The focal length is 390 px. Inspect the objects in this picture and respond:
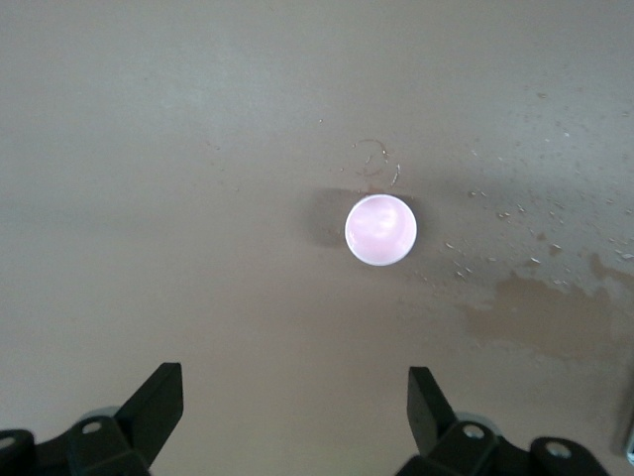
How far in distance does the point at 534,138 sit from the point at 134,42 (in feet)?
1.613

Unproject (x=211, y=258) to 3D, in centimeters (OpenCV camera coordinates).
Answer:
(-14.7, 2.2, 51.9)

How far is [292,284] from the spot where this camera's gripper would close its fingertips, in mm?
359

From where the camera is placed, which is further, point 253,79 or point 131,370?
point 131,370

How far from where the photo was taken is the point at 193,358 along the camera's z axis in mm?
562

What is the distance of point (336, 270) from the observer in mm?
514

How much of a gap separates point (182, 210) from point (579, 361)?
580mm

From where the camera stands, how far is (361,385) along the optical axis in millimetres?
558

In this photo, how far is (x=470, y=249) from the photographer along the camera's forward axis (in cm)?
49.7

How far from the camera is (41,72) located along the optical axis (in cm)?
46.7

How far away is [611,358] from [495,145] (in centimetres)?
34.3

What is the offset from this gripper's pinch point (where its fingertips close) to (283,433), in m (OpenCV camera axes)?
(-0.046, 0.232, 0.424)

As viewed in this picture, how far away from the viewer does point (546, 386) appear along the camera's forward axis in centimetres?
54.3

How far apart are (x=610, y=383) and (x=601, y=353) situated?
5.1 centimetres

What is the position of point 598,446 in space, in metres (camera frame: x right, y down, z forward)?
(0.412, 0.302, 0.564)

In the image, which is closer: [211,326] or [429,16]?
[429,16]

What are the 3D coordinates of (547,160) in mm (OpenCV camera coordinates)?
(276, -100, 463)

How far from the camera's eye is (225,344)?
0.552 m

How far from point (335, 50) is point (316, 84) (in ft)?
0.144

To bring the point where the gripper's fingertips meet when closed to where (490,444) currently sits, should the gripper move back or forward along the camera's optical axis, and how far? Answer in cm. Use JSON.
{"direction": "back", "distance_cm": 6.5}

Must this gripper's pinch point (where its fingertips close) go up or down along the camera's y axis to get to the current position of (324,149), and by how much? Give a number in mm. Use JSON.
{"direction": "up", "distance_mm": 177}

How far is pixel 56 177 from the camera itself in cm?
50.0

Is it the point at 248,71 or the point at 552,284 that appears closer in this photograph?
the point at 248,71

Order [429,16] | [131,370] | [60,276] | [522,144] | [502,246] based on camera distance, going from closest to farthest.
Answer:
[429,16]
[522,144]
[502,246]
[60,276]
[131,370]

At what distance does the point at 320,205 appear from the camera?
1.616ft

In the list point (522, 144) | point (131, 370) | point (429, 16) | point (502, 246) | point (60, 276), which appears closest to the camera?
point (429, 16)

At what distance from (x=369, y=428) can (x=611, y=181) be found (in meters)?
0.467
